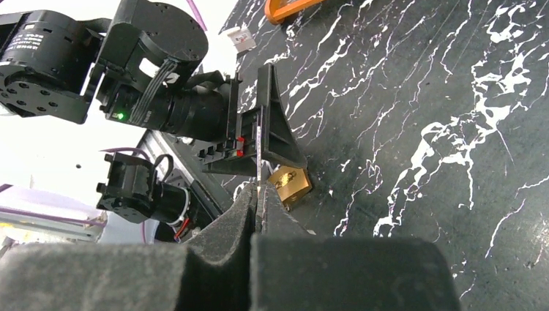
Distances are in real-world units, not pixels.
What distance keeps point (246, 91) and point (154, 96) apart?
288mm

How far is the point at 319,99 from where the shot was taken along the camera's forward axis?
430 mm

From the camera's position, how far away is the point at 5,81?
0.243 meters

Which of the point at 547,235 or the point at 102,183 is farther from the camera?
the point at 102,183

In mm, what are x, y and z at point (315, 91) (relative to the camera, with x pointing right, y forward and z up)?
(56, 440, 88)

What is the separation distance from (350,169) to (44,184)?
15.41 inches

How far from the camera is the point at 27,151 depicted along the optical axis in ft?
1.298

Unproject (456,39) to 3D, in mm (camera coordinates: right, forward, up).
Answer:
(190, 327, 121)

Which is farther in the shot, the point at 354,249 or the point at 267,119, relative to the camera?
the point at 267,119

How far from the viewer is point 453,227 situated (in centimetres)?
26.6

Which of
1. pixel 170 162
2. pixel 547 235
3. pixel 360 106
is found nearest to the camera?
pixel 547 235

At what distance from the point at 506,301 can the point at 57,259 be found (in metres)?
0.287

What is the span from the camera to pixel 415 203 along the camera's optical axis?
294 millimetres

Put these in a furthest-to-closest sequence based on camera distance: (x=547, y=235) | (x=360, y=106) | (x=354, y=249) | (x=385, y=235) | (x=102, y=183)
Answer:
1. (x=102, y=183)
2. (x=360, y=106)
3. (x=385, y=235)
4. (x=547, y=235)
5. (x=354, y=249)

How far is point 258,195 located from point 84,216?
78.7 cm

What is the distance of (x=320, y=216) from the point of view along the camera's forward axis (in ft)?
1.176

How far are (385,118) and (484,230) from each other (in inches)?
5.85

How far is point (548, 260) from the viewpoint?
219 millimetres

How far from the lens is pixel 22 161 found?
1.283 ft

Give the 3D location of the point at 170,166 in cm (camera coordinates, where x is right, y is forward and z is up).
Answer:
(-20.6, 63.3, -2.2)

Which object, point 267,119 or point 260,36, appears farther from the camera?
point 260,36

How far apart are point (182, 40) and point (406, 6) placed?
292 millimetres

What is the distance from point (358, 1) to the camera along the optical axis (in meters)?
0.450
